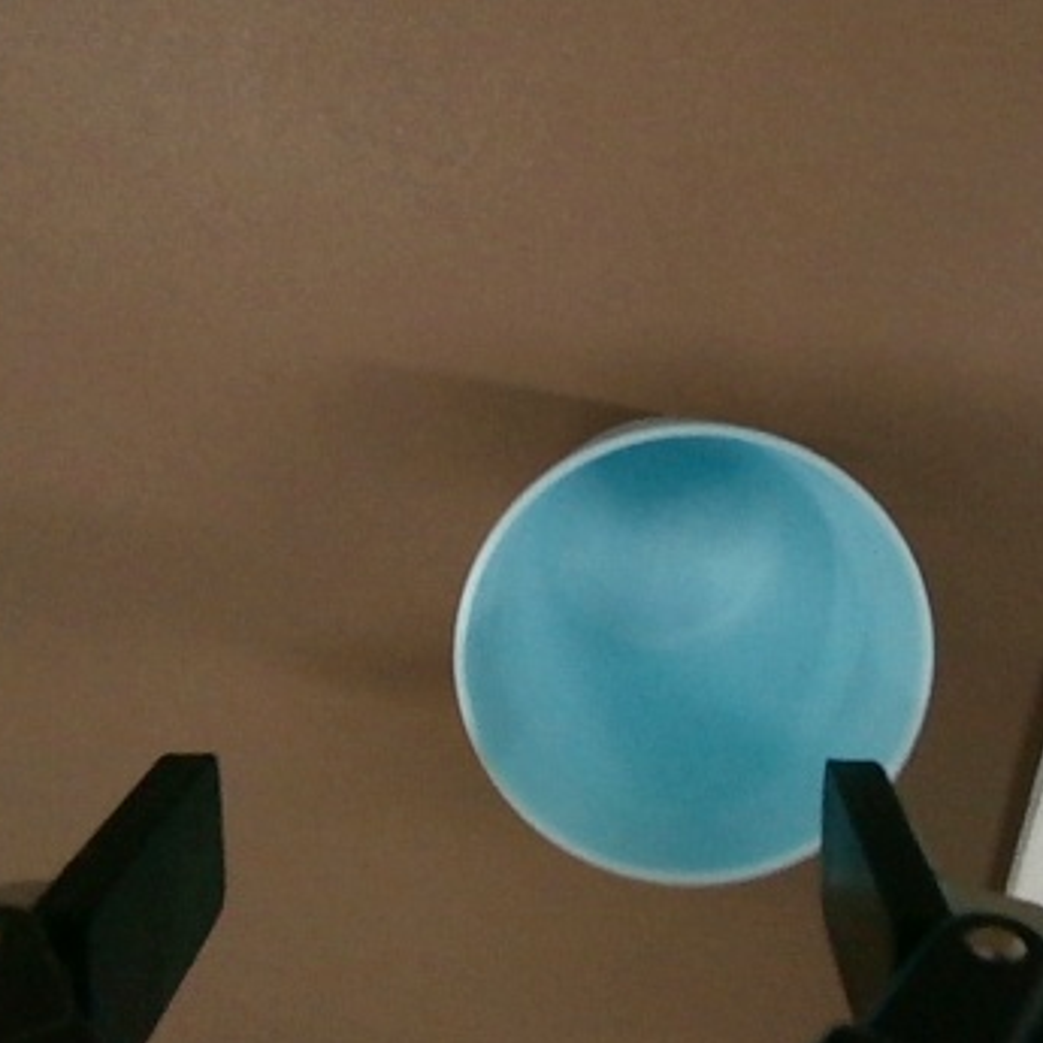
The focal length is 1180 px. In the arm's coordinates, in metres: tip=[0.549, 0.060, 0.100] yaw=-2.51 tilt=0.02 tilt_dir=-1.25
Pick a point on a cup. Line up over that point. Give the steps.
Cup: at (690, 645)
Where the gripper would land: (534, 726)
Error right in the picture ≈ 0.033 m
Error up in the picture ≈ -0.003 m
Picture right, in the arm's axes = (cos(yaw), sin(yaw)) = (cos(-2.51), sin(-2.51)) = (-0.807, -0.590)
Picture up, in the arm's axes = (-sin(yaw), cos(yaw)) = (0.590, -0.807)
Move = error right × picture right + error up × picture up = 0.033 × (-0.807, -0.590) + (-0.003) × (0.590, -0.807) = (-0.028, -0.017) m
Target = tip + move = (0.549, 0.060) + (-0.028, -0.017) = (0.521, 0.043) m
Length of the move = √((-0.028)² + (-0.017)²) = 0.033 m
Already lined up (within 0.02 m)? 0.033 ≥ 0.02, so no
